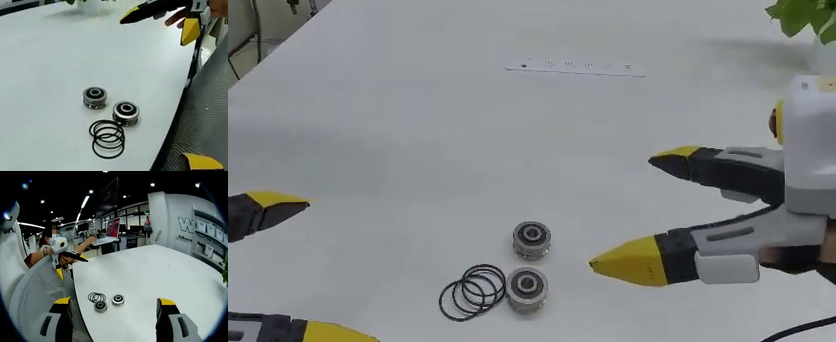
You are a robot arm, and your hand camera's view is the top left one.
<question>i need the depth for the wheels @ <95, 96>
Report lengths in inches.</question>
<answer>About 11.7in</answer>
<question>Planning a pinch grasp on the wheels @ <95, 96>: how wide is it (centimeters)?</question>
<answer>About 3.8cm</answer>
